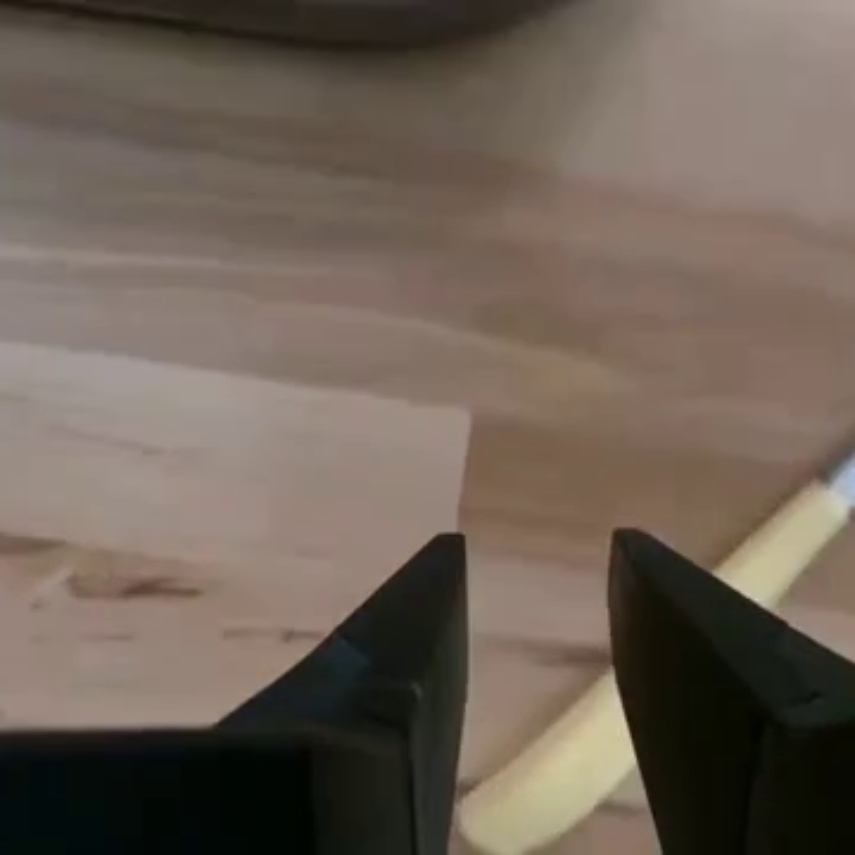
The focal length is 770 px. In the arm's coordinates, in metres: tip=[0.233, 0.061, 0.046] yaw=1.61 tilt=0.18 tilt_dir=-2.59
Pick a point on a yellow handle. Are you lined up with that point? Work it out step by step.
Yellow handle: at (575, 763)
Going straight down, the gripper lands at: (530, 457)
Error right in the image ≈ 0.012 m
Error up in the image ≈ -0.069 m
Image right, in the arm's axes = (cos(yaw), sin(yaw)) = (cos(1.61), sin(1.61)) = (-0.039, 0.999)
Image up, in the arm's axes = (-sin(yaw), cos(yaw)) = (-0.999, -0.039)
Move = error right × image right + error up × image up = 0.012 × (-0.039, 0.999) + (-0.069) × (-0.999, -0.039) = (0.068, 0.015) m
Goal = tip + move = (0.233, 0.061) + (0.068, 0.015) = (0.301, 0.076) m
Distance to move = √(0.068² + 0.015²) = 0.070 m
Lined up (within 0.02 m)? 0.070 ≥ 0.02, so no
